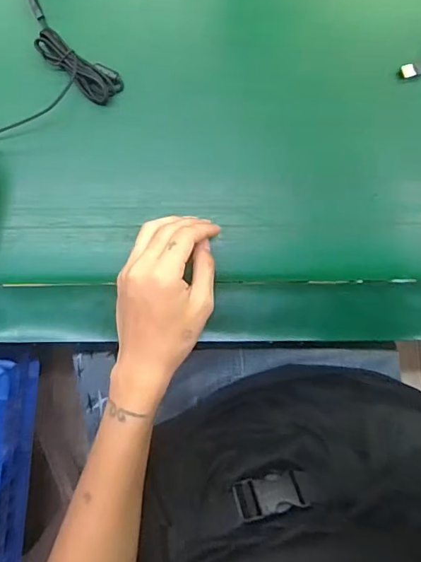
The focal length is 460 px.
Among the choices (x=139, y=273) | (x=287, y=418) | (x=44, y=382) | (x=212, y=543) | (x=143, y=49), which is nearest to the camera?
(x=139, y=273)

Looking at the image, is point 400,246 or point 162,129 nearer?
point 400,246

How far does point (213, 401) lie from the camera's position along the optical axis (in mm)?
488

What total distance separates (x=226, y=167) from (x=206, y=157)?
0.093ft

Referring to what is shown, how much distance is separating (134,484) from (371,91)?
17.02 inches

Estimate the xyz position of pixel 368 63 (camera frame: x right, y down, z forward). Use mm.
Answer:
(167, -231, 465)

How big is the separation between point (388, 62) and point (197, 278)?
30.0 centimetres

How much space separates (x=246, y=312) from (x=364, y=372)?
15.2cm

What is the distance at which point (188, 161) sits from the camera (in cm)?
57.3

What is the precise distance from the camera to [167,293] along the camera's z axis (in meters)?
0.369

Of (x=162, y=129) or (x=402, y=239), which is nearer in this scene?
(x=402, y=239)

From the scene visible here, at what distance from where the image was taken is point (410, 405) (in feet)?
1.656

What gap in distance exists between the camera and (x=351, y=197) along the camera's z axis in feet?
1.698

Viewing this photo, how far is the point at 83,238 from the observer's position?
0.431 meters

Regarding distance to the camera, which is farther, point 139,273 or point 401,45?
point 401,45

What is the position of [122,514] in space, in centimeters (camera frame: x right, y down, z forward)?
(-7.2, 17.3, 40.2)

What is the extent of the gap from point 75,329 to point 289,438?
0.685 feet

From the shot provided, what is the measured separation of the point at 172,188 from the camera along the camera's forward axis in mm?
582

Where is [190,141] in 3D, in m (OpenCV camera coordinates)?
(-0.026, -0.182, 0.566)

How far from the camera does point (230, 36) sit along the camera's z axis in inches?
20.06

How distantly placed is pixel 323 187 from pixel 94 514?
385 mm

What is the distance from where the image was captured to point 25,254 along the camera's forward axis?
42.7 centimetres

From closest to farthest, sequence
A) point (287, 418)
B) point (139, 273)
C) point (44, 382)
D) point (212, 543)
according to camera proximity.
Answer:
point (139, 273) < point (212, 543) < point (287, 418) < point (44, 382)
